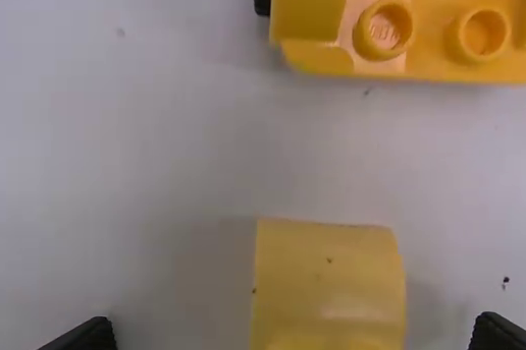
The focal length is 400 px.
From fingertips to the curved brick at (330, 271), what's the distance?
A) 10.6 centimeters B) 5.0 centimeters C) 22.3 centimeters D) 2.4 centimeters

D

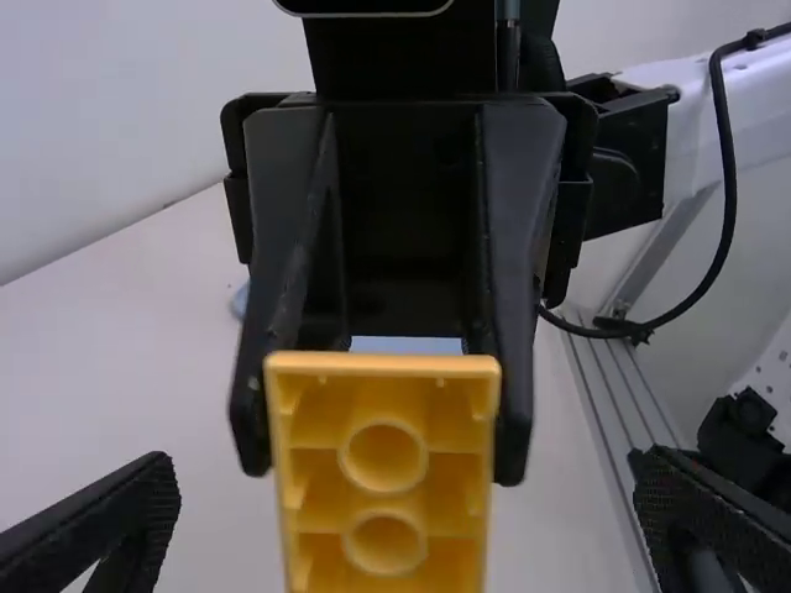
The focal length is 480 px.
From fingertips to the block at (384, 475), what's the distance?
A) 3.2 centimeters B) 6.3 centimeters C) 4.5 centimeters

A

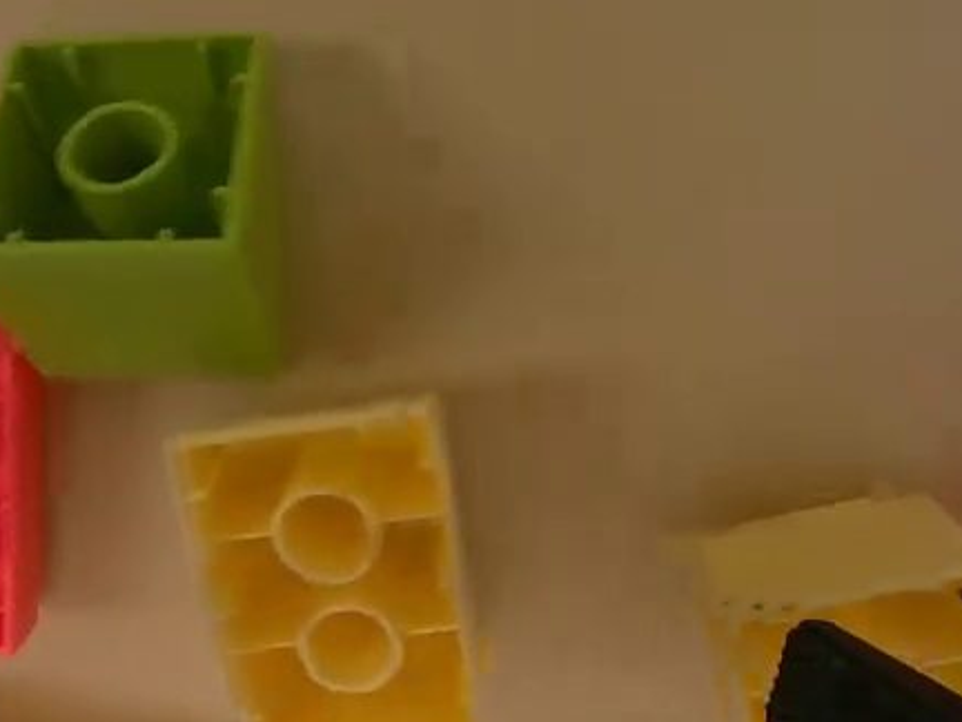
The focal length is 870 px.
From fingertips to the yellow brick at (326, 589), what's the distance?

2.0 centimeters

